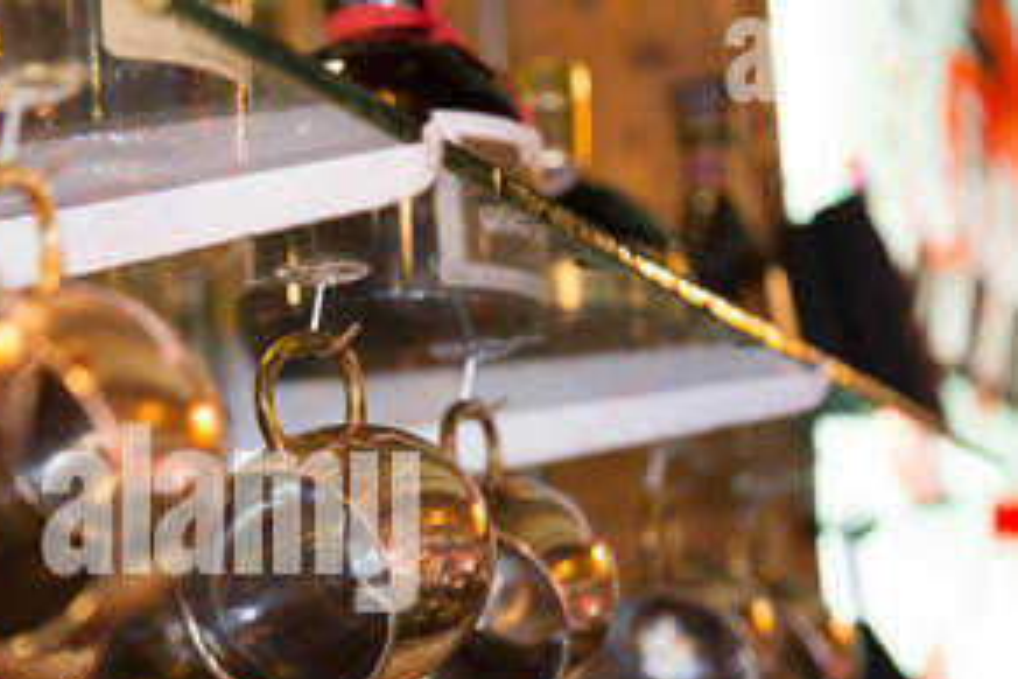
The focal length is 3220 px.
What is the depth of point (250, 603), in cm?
91.0
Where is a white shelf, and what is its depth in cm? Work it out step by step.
Pixel: (568, 397)
Endpoints: (232, 418), (827, 390)
Size in the image = √((827 − 232)² + (418 − 390)²) = 596 px
Real size ≈ 22.7 cm
Depth = focal length × real size ÷ size in the image = 3220 × 22.7 ÷ 596 = 122.6 cm
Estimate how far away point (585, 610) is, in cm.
105.1
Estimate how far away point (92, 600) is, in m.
0.75
